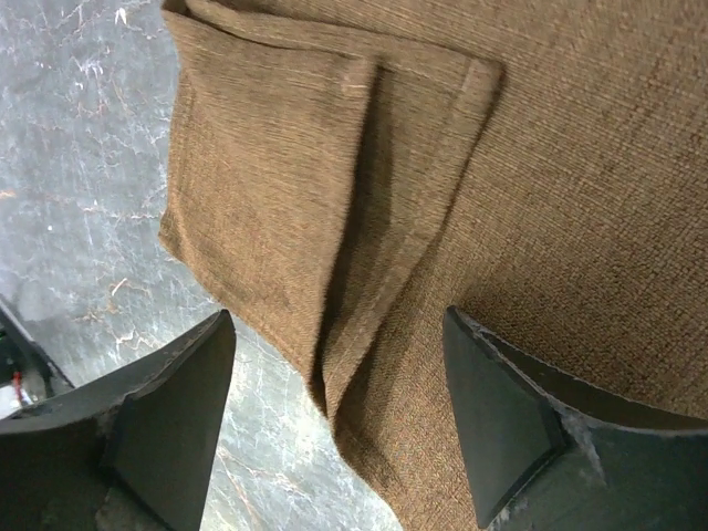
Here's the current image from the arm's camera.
please estimate depth for point (x=651, y=181) 4.5 inches
How far off is point (x=107, y=446) from whoever took this picture? 2.7 inches
Is point (x=383, y=263) less than 4 inches from the camera? no
Estimate, in the real 3D scene, the distance from point (x=383, y=263) to point (x=460, y=58). 2.7 inches
how far point (x=651, y=181) from point (x=328, y=51) 4.1 inches
Can you tell if point (x=328, y=51) is more than 3 inches away from the camera? yes
Which is farther away in this picture, point (x=524, y=425) or point (x=460, y=58)? point (x=460, y=58)
How far is point (x=284, y=363) from where the picture was taken? 8.9 inches
